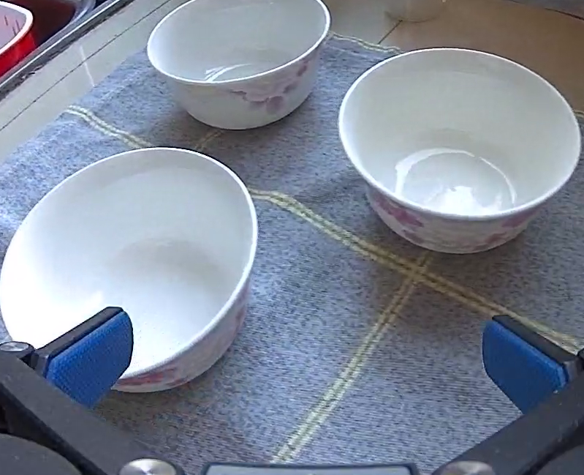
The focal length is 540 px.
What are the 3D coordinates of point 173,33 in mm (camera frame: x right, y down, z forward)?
(-75, -126, 318)

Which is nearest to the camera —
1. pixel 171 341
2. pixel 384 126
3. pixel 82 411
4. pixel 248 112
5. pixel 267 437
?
pixel 82 411

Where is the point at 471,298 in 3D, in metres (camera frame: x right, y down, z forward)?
(0.080, 0.028, 0.235)

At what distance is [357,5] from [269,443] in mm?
333

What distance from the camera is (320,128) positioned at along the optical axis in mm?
307

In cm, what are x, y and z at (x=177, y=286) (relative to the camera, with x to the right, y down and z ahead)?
(-5.3, 2.3, 24.6)

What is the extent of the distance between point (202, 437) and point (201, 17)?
255mm

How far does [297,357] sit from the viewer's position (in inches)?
9.05

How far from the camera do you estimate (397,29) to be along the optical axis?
374 millimetres

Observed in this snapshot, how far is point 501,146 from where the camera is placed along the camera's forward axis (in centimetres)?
26.0

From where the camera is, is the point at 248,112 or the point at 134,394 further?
the point at 248,112

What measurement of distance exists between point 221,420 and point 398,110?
0.17m

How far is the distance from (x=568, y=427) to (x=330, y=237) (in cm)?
19.9

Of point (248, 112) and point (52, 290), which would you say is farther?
point (248, 112)

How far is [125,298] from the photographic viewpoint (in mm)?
246

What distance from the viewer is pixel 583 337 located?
214 mm

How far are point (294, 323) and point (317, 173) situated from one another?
0.08m

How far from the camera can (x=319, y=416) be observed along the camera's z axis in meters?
0.21

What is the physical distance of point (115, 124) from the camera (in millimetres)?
341

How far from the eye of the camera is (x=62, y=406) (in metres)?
0.07

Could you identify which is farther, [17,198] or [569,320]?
[17,198]

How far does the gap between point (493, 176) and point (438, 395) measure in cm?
11.7

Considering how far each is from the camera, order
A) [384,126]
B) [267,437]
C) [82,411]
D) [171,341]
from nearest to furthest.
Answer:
1. [82,411]
2. [267,437]
3. [171,341]
4. [384,126]
